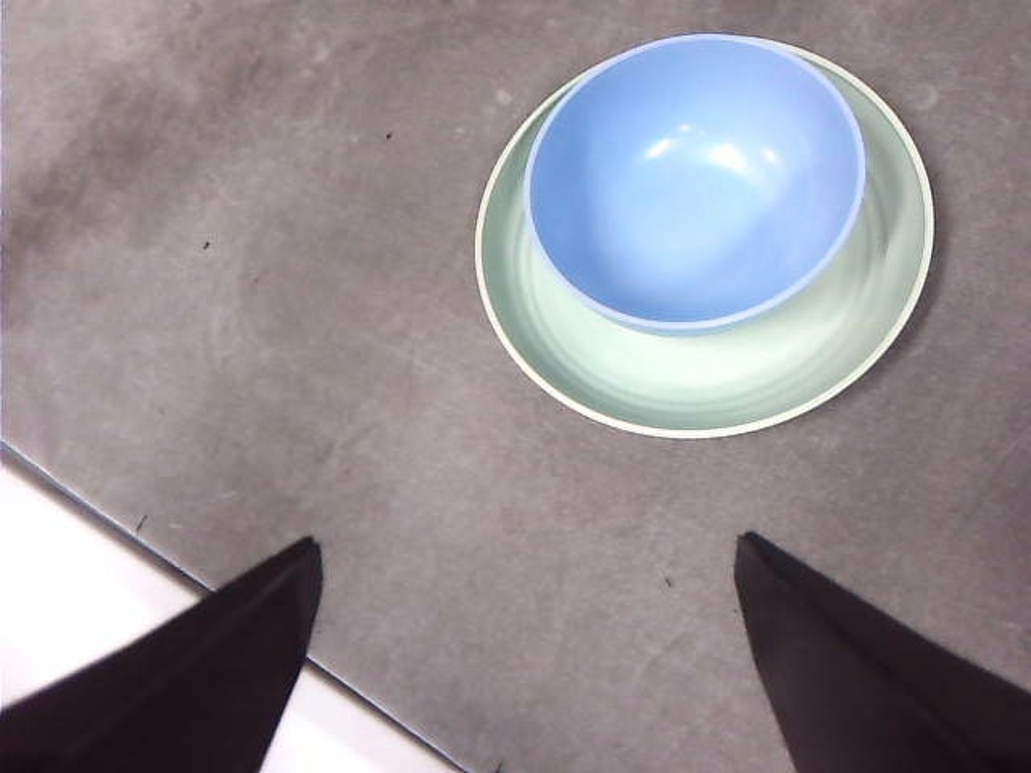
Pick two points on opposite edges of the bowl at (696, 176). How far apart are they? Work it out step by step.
Actual size ≈ 13.4 cm
Edges: (580, 295), (811, 64)
Apparent size = √((811 − 580)² + (295 − 64)²) = 327 px
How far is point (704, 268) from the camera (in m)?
0.350
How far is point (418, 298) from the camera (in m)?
0.378
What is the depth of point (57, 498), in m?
0.389
